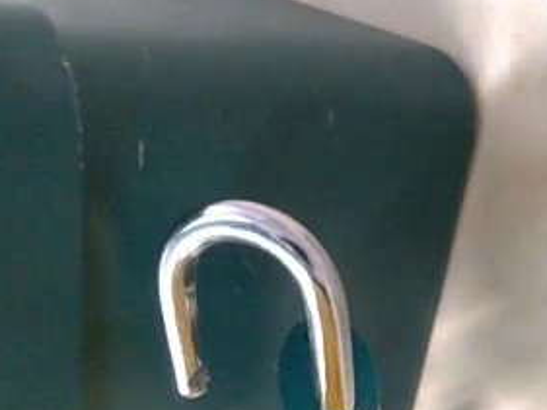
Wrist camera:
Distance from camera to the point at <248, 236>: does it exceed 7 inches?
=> No.
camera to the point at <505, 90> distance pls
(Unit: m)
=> 0.108 meters.
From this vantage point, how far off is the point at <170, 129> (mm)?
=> 86 millimeters.
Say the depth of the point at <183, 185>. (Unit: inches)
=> 3.5 inches.
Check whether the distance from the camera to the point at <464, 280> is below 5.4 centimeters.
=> No.
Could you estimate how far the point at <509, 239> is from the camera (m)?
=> 0.109 meters.
